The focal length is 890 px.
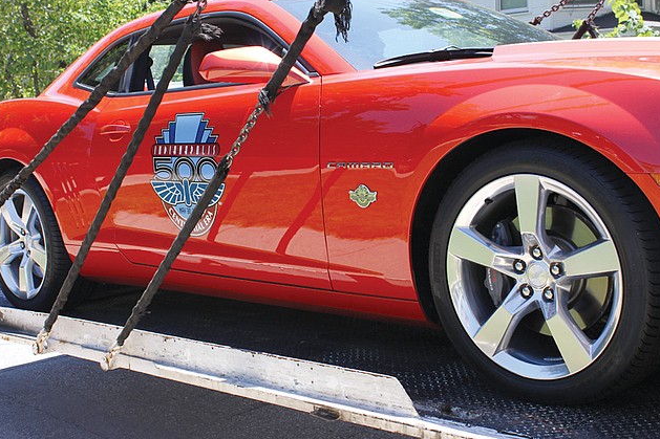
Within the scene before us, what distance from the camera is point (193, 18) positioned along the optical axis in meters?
3.34

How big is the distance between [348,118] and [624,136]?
986 millimetres

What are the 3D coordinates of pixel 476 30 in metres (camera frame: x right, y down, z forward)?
(0.64, -0.82, 3.85)

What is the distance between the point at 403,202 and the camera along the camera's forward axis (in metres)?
2.92

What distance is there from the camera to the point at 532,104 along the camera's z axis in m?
2.60

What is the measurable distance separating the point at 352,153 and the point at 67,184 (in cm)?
176

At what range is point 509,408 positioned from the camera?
2.60 m

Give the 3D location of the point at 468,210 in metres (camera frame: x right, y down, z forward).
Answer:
(0.43, -0.03, 2.77)

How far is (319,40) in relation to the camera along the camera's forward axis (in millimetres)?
3432

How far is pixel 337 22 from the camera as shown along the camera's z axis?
3091 millimetres

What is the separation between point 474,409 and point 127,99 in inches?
90.7

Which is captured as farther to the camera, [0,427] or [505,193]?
[0,427]

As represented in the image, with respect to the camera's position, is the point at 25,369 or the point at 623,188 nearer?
the point at 623,188

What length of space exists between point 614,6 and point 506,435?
17.8ft

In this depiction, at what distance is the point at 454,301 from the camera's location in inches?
111

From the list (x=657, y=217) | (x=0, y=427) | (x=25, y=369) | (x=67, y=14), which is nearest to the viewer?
(x=657, y=217)

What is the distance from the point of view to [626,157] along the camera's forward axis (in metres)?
2.40

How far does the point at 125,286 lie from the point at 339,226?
196cm

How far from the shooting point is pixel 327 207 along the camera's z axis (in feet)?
10.2

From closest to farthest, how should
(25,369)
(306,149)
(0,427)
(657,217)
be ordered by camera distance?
1. (657,217)
2. (306,149)
3. (0,427)
4. (25,369)

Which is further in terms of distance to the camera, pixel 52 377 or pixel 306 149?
pixel 52 377

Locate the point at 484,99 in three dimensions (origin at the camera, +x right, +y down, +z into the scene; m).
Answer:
(0.47, -0.37, 2.73)

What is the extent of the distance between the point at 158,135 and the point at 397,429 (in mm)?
1789
